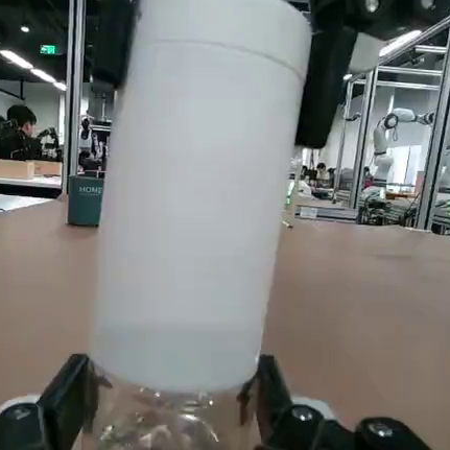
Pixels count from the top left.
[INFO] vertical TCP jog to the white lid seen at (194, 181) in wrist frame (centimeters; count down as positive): -7
